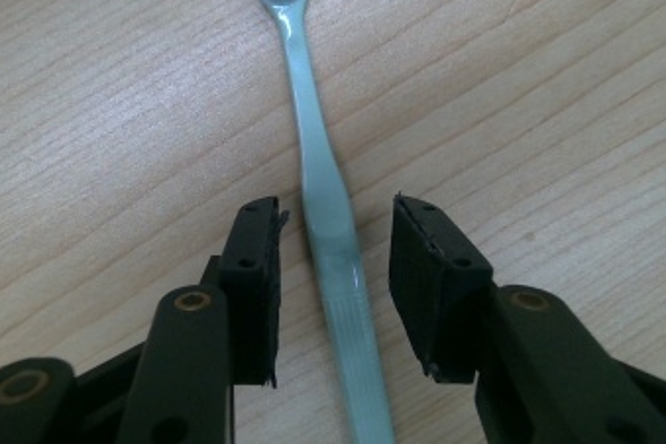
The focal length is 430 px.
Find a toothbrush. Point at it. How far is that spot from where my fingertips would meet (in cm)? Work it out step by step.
Where the fingertips would meet: pixel (329, 236), depth ≈ 11.4 cm
Toothbrush: pixel (366, 366), depth ≈ 12.3 cm
Ahead = object depth − fingertip depth = 12.3 − 11.4 = 0.9 cm
Right of the fingertips ≈ 1.2 cm
Down from the fingertips ≈ 3.8 cm
Total distance = √(ahead² + right² + down²) = √(0.9² + 1.2² + 3.8²) = 4.1 cm
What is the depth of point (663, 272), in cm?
12.3
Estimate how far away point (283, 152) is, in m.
0.113
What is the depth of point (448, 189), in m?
0.117
